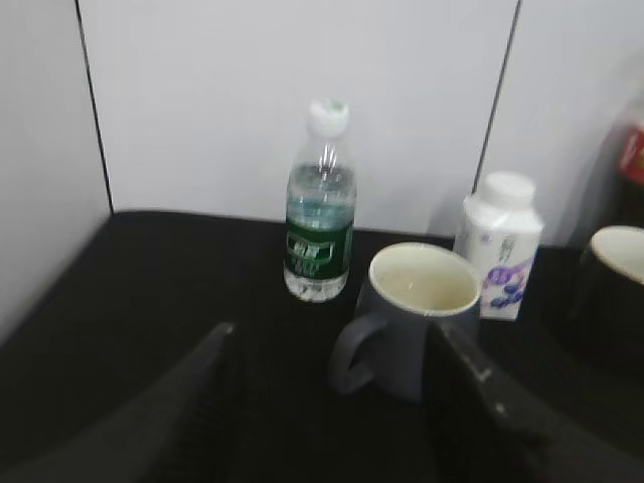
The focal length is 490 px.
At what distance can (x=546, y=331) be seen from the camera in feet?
1.379

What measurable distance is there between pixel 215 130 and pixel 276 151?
65mm

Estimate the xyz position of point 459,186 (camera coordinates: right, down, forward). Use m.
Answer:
(0.145, -0.040, 0.524)

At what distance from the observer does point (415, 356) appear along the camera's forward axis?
0.316 m

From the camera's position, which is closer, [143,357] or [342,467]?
[342,467]

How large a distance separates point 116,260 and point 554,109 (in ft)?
1.453

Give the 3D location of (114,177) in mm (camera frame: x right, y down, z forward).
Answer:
(-227, -52, 543)

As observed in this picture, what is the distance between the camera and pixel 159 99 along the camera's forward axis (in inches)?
19.68

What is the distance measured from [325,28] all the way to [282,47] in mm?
44

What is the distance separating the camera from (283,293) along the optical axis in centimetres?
44.0

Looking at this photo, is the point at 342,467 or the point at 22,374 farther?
the point at 22,374

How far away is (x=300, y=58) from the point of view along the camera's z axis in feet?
1.553

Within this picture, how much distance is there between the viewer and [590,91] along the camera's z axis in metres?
0.472

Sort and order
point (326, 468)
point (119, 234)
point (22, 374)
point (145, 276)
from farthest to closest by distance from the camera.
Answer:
point (119, 234) → point (145, 276) → point (22, 374) → point (326, 468)

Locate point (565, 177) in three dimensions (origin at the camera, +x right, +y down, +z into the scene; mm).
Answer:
(250, -49, 514)

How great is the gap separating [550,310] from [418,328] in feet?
0.662

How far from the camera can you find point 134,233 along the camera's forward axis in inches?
20.08

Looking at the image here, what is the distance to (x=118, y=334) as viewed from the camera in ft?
1.258

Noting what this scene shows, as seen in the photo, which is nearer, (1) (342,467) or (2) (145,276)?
(1) (342,467)

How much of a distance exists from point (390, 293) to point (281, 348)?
3.84 inches

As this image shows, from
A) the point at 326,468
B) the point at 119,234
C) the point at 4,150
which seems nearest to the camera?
the point at 326,468

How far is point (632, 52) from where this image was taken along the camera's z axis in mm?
454

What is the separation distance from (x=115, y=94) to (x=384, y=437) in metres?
0.407
